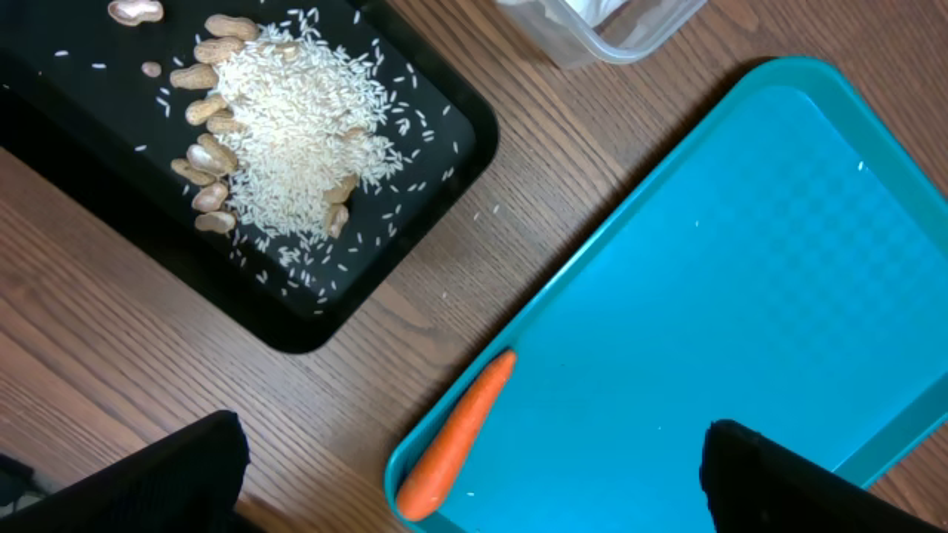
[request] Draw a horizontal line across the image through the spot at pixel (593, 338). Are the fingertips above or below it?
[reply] below
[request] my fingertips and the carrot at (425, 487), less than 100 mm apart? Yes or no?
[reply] no
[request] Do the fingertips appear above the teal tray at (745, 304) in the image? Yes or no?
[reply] no
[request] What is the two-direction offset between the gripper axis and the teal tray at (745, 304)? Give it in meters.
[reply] 0.192 m right and 0.101 m down
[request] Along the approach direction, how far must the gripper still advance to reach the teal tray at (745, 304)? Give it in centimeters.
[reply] 22.4 cm
